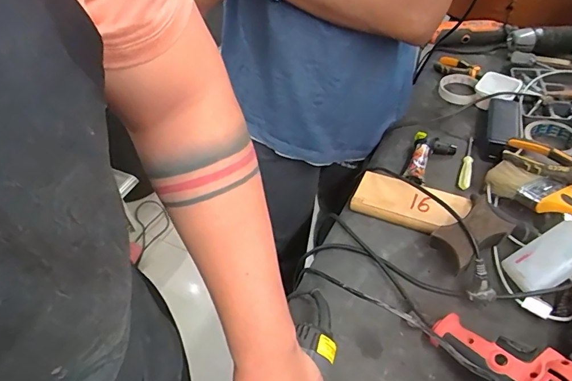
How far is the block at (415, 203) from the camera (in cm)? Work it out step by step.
Opposite edges: (357, 187), (463, 217)
True size ≈ 17.4 cm
Size in pixels = sqrt((463 - 357)^2 + (217 - 187)^2) = 110 px
Focal length ≈ 420 px
Distance from the camera = focal length * true size / size in pixels = 420 * 17.4 / 110 = 66.4 cm
